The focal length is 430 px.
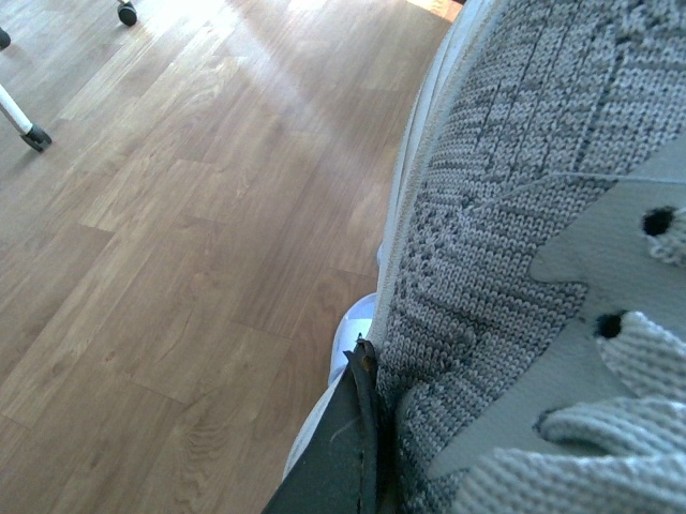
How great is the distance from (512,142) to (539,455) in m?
0.051

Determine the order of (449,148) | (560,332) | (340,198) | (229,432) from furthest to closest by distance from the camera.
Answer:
(340,198) → (229,432) → (449,148) → (560,332)

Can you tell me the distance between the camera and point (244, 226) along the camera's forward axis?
0.732 m

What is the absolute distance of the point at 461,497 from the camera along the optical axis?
0.206ft

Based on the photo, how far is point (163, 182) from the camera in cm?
84.5

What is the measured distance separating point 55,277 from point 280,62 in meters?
0.660

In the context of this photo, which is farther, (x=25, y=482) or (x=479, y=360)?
(x=25, y=482)

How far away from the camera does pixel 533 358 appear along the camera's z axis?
0.215 feet

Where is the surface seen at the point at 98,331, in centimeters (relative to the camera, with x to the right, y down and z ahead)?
(-40.2, 11.2, 69.7)

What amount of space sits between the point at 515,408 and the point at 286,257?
625 mm

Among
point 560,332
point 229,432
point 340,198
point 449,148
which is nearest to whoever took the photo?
point 560,332

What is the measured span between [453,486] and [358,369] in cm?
2.4

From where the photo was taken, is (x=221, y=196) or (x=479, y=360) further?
(x=221, y=196)

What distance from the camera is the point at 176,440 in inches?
22.56

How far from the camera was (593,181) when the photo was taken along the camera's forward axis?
6.5cm

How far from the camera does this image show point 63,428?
2.040 feet

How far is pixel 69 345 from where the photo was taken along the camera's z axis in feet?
2.283

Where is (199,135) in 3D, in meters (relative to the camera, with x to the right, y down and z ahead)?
(-0.301, -0.270, 0.899)

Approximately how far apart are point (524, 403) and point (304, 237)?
0.636 metres

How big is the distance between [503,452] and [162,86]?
1.198 meters

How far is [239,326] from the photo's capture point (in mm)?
637

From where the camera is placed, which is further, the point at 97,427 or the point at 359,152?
the point at 359,152

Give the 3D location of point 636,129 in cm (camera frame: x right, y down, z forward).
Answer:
(4.4, -2.0, 6.3)
